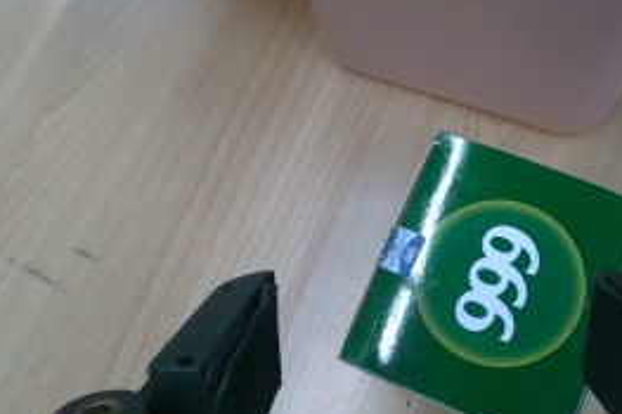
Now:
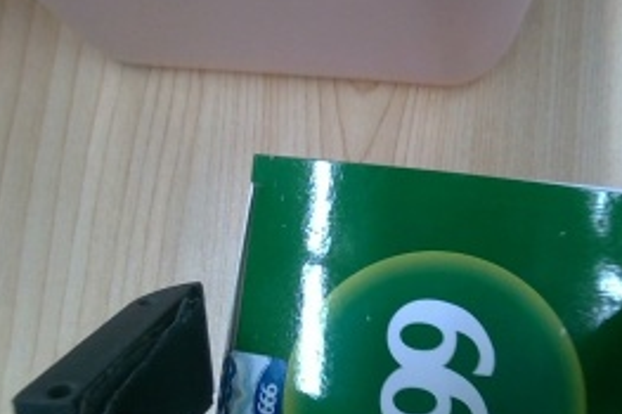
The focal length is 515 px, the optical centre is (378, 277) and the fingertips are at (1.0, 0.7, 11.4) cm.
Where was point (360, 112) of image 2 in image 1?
[491, 136]
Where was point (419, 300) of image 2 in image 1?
[506, 225]
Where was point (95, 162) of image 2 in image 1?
[309, 124]
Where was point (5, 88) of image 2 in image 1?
[267, 67]
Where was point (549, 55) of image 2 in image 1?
out of view
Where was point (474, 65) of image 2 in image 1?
[577, 123]
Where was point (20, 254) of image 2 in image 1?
[246, 169]
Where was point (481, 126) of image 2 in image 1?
[571, 165]
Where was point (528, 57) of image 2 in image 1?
[618, 128]
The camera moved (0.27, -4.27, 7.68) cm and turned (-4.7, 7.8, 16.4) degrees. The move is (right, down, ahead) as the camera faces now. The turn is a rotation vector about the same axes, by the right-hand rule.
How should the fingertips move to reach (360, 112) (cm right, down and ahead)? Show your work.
Match in image 1: (491, 136)
Lens distortion: small
Without the rotation = (491, 136) rotated by (4.7, -7.8, -16.4) degrees = (372, 76)
Disparity in y = 76 - 112 = -36 px
Pixels from centre = 76 - 277 = -201 px
Depth = (focal length · move down - pixels from centre · move ahead) / disparity = (515 · (-4.27) - (-201) · 7.68) / (-36) = (-2199.05 - (-1543.68)) / (-36) = -655.37 / (-36) = 18.2 cm
Right of the camera = (x - centre x) · depth / focal length = (360 - 378) · 18.2 / 515 = -0.6 cm
Down from the camera = (y - centre y) · depth / focal length = (112 - 277) · 18.2 / 515 = -5.8 cm
From the fingertips = (right, down, depth) - fingertips = (-0.6, -5.8, 18.2) - (1.0, 0.7, 11.4) = (-1.6, -6.5, 6.8) cm
Is that point where the fingertips would close? no
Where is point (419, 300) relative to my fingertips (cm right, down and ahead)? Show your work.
Match in image 1: (506, 225)
Lens distortion: small
Without the rotation = (506, 225) rotated by (4.7, -7.8, -16.4) degrees = (410, 160)
Disparity in y = 160 - 300 = -140 px
Pixels from centre = 160 - 277 = -117 px
Depth = (focal length · move down - pixels from centre · move ahead) / disparity = (515 · (-4.27) - (-117) · 7.68) / (-140) = (-2199.05 - (-898.56)) / (-140) = -1300.49 / (-140) = 9.3 cm
Right of the camera = (x - centre x) · depth / focal length = (419 - 378) · 9.3 / 515 = 0.7 cm
Down from the camera = (y - centre y) · depth / focal length = (300 - 277) · 9.3 / 515 = 0.4 cm
From the fingertips = (right, down, depth) - fingertips = (0.7, 0.4, 9.3) - (1.0, 0.7, 11.4) = (-0.3, -0.3, -2.1) cm
Is that point where the fingertips would close? yes
